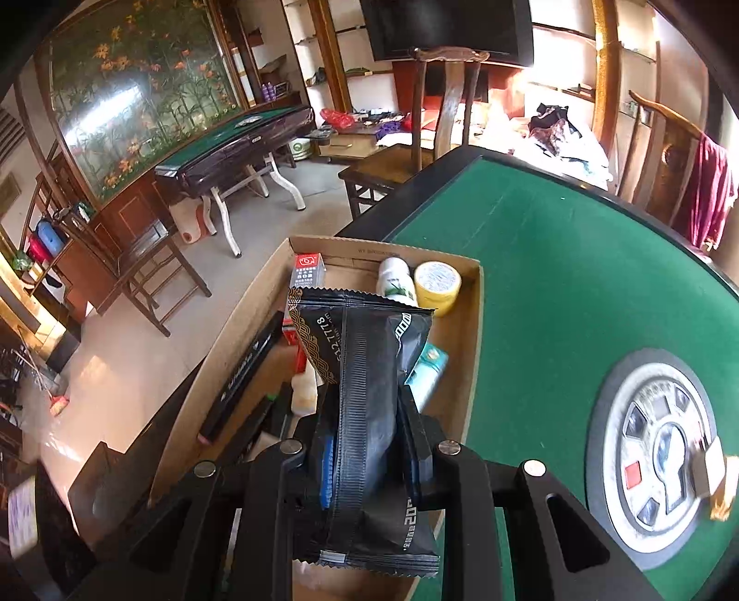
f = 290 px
Depth check: is the spot at pixel x=263, y=426 in front of the spot at pixel x=179, y=276 from the camera's point of view?
yes
How far off is the spot at pixel x=205, y=326 from whoever took this picture in meters? A rough figure will do.
1.4
Looking at this photo, is the spot at pixel x=210, y=230 or the spot at pixel x=383, y=311 farther from where the picture was taken?
spot at pixel x=210, y=230
Length of the straight line joining the spot at pixel x=383, y=311 and the spot at pixel x=547, y=242 in meters? A rough figure will do.
0.3
closer to camera: the spot at pixel x=547, y=242 or the spot at pixel x=337, y=140?
spot at pixel x=547, y=242
Estimate the distance that separates the spot at pixel x=263, y=426 and the spot at pixel x=210, y=230. (Unit: meters) A rough figure will do.
2.2
